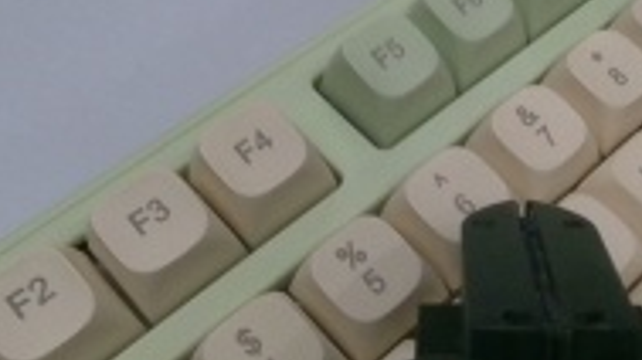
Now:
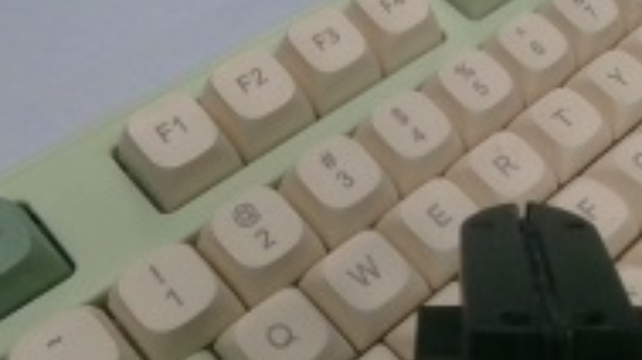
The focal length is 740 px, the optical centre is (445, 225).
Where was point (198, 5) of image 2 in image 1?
[59, 101]
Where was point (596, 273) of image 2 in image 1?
on the gripper
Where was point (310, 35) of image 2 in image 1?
[126, 213]
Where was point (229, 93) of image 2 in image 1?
out of view
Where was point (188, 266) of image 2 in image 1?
out of view
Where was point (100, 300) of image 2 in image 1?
out of view
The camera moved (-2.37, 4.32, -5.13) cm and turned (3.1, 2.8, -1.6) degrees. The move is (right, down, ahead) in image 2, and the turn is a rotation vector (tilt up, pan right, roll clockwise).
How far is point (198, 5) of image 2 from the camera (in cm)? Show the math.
Same point in image 1: (59, 101)
Lens distortion: small
Corrected for the turn = (59, 101) rotated by (-3.1, -2.8, 1.6) degrees = (18, 128)
Disparity in x = 18 − 198 = -180 px
Pixels from centre = 18 − 445 = -427 px
Depth = (focal length × move right − pixels from centre × move ahead) / disparity = (740 × (-2.37) − (-427) × (-5.13)) / (-180) = (-1753.8 − 2190.51) / (-180) = -3944.31 / (-180) = 21.9 cm
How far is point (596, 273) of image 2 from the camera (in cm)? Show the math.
Same point in image 1: it moves with the camera, so can't triangulate
Depth by eye ≈ 8.1 cm
